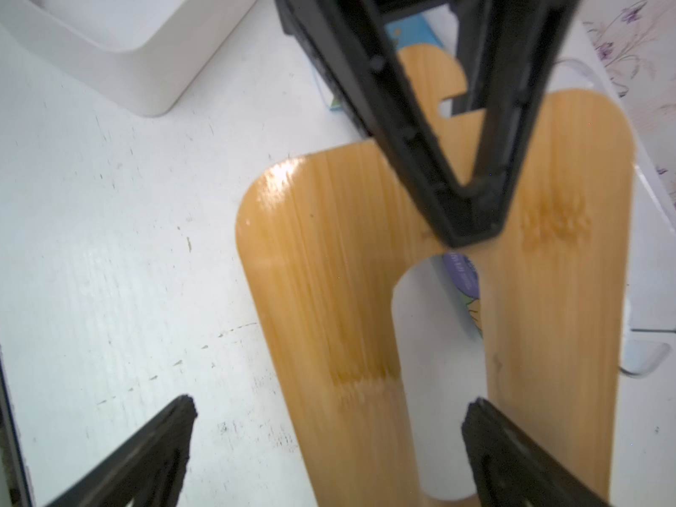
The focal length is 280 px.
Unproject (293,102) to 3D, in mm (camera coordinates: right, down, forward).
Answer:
(-42, -129, 259)

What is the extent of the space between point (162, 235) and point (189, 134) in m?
0.081

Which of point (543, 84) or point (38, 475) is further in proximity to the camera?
point (38, 475)

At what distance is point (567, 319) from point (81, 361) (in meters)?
0.254

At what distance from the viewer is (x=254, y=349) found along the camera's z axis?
208 millimetres

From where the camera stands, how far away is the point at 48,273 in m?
0.177

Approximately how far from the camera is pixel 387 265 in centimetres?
8.6

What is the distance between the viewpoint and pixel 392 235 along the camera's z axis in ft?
0.277

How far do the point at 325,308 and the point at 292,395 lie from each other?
0.106 feet

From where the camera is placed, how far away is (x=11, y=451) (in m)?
0.156

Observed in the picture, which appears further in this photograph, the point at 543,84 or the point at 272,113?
the point at 272,113

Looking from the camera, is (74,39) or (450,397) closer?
(74,39)

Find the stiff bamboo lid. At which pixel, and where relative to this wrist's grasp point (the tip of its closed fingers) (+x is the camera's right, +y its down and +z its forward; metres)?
[334,285], offset (0.003, -0.041, -0.008)

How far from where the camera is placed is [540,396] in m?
0.099

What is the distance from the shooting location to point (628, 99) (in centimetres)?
44.8

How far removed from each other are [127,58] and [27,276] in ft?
0.474

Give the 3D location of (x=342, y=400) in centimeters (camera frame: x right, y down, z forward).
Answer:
(0.1, 4.6, 9.7)

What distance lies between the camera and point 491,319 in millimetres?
100
